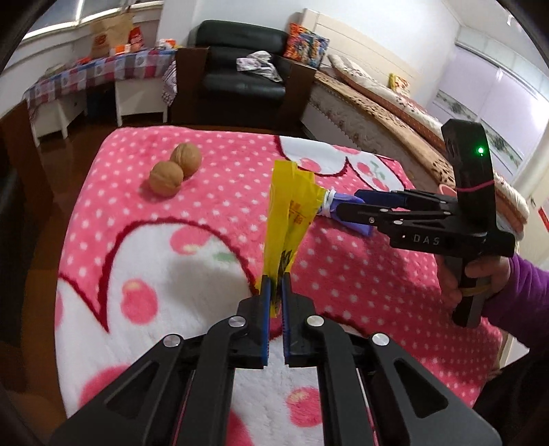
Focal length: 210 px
Q1. In terms of distance to the camera, which is greater: the point at <165, 346> or the point at <226, 291>?
A1. Farther: the point at <226, 291>

Q2. Need to know if the point at <406, 112> is further from the camera than the point at <204, 273>.
A2. yes

Q3. The point at <193, 111> vs the point at <192, 239>, which is nearer the lens?
A3. That would be the point at <192, 239>.

Q4. What's the spatial distance between the point at <192, 239> and the point at <193, 111>?
A4. Around 51.5 inches.

Q5. Checking: how far is the point at <294, 270> from my camera right now?
A5. I'd estimate 6.7 inches.

Q6. distance from the point at <294, 270> to the point at <204, 273>?
A6. About 2.8 inches apart.

